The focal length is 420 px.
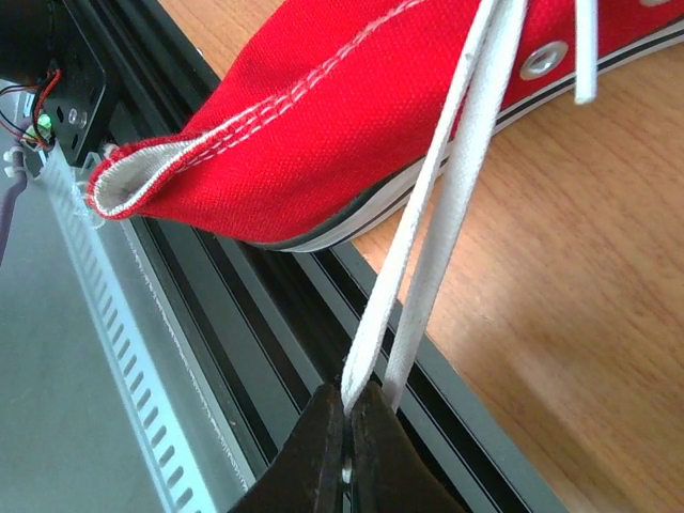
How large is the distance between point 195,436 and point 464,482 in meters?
0.130

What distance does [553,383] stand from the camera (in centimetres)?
10.9

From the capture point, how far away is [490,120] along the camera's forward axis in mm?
76

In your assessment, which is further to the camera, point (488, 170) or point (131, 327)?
point (131, 327)

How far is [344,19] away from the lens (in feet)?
0.351

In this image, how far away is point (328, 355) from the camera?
0.520ft

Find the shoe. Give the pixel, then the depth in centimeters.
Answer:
[322, 139], 8.8 centimeters

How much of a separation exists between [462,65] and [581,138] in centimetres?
5.1

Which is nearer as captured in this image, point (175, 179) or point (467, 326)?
point (175, 179)

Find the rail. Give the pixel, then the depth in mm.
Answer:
(266, 321), 172 mm

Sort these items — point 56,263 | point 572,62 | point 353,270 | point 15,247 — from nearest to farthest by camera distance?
point 572,62 → point 353,270 → point 56,263 → point 15,247

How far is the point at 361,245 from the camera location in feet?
0.473

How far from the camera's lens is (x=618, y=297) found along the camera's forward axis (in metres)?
0.101

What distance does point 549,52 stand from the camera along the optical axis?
7.5 cm

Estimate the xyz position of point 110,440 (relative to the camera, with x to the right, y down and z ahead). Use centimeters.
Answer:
(-13.7, 11.0, 24.5)

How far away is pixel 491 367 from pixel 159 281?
0.555 feet

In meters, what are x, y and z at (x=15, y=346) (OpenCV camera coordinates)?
(-0.268, 0.075, 0.339)

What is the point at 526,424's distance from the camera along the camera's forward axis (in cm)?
11.2

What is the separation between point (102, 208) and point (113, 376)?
18.1cm
